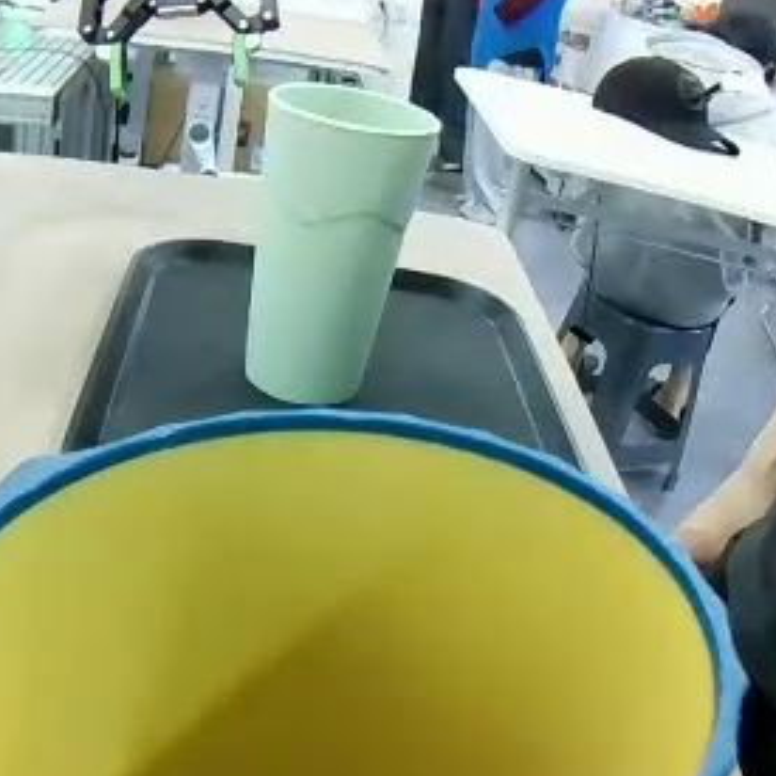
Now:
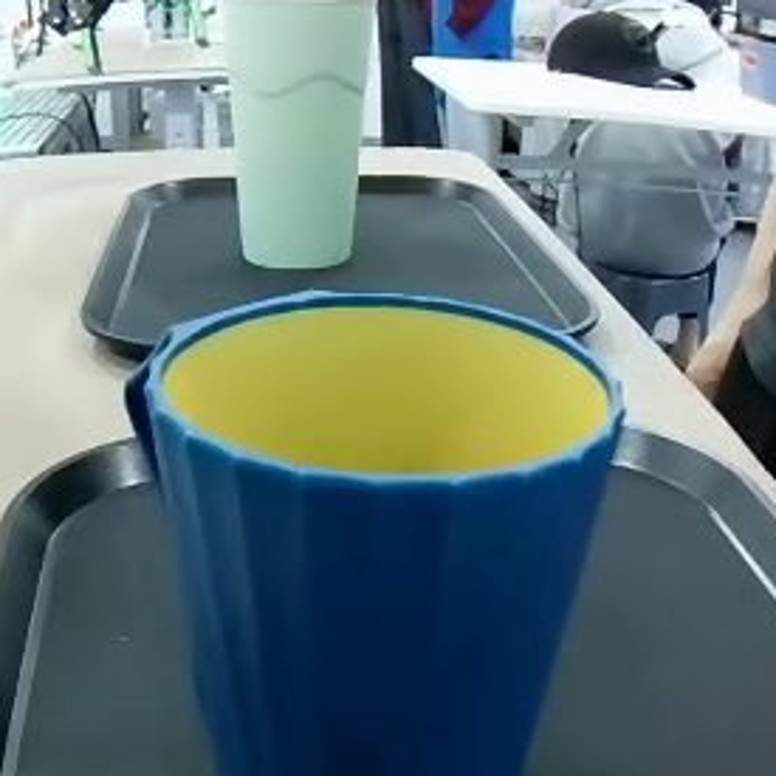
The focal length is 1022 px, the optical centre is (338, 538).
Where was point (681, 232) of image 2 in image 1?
[692, 288]
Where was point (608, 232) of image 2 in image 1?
[619, 268]
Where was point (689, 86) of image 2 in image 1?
[733, 151]
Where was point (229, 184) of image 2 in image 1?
[245, 261]
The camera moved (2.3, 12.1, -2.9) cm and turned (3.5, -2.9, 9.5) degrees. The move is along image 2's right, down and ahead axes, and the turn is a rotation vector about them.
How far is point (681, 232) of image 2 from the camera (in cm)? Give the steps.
Match in image 1: (692, 288)
Lens distortion: too large to triangulate
Depth ≈ 204.4 cm
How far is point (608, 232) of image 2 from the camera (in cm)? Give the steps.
Match in image 1: (619, 268)
Lens distortion: too large to triangulate
Depth ≈ 205.5 cm
